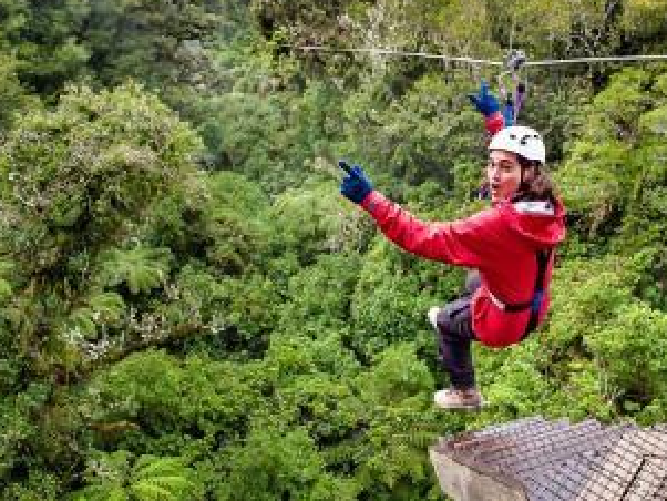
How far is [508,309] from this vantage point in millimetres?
4207

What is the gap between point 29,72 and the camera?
16.5 meters

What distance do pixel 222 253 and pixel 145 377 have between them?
4144 mm

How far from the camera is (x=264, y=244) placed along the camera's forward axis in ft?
46.5

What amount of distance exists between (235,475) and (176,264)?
20.3 ft

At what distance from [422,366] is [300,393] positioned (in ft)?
5.96

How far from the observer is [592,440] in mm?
5234

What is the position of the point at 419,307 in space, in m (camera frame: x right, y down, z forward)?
(1.46, 0.94, 11.05)

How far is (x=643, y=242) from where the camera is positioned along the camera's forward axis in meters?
9.72

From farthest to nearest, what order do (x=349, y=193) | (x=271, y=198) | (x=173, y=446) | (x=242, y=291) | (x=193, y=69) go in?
(x=193, y=69) → (x=271, y=198) → (x=242, y=291) → (x=173, y=446) → (x=349, y=193)

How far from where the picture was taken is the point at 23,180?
771 centimetres

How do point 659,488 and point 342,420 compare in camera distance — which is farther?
point 342,420

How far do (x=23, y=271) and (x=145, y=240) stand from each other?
5721 mm

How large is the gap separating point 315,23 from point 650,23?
9.10 m

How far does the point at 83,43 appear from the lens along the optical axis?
1824 centimetres

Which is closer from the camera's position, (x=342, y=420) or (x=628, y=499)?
(x=628, y=499)

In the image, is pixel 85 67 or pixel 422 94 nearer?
pixel 422 94

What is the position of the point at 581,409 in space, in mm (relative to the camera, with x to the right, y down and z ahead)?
(2680, 1704, 7012)

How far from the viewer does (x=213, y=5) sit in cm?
3436

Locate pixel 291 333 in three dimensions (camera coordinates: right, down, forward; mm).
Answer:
(-707, 1470, 12011)

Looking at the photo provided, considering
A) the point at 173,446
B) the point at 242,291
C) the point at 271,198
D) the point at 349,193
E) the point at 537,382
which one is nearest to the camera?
the point at 349,193

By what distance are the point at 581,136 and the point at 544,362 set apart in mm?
4801

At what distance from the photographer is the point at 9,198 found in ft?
27.5
